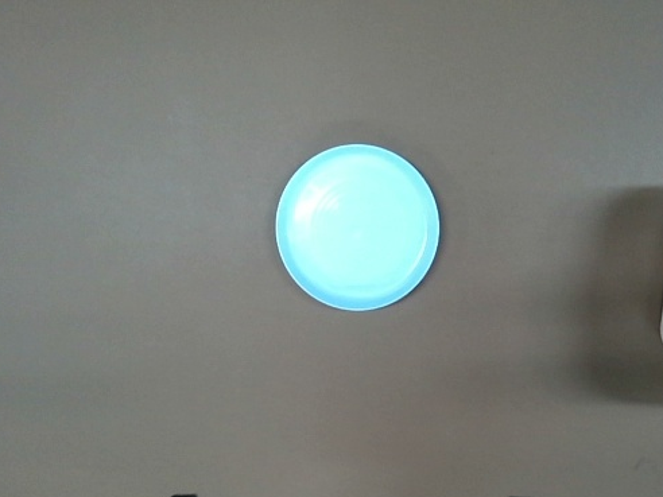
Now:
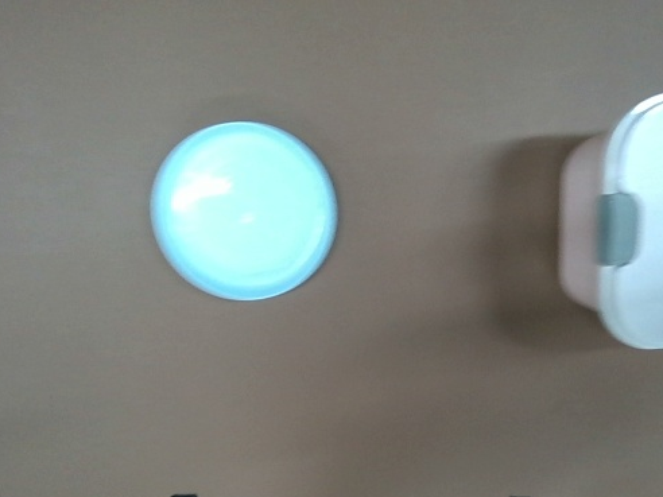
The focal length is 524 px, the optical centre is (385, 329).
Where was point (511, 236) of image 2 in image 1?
[613, 282]
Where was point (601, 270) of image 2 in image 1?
out of view
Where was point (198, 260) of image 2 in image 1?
[308, 266]
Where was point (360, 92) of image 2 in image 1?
[481, 127]
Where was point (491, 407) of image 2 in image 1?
[568, 452]
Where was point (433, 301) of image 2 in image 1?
[524, 336]
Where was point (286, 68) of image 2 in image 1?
[415, 99]
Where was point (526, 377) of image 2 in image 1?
[609, 428]
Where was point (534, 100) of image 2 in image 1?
[656, 150]
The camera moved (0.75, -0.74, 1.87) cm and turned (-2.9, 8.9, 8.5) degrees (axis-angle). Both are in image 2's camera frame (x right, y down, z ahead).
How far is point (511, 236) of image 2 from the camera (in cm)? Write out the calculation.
Same point in image 1: (613, 282)
Lens distortion: small
With the camera's turn undone = (613, 282) rotated by (2.9, -8.9, -8.5) degrees = (512, 232)
Parallax in y = 232 - 236 = -4 px, too small to triangulate
Depth ≈ 62.3 cm
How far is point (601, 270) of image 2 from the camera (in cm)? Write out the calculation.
Same point in image 1: out of view, so can't triangulate
Depth ≈ 49.1 cm
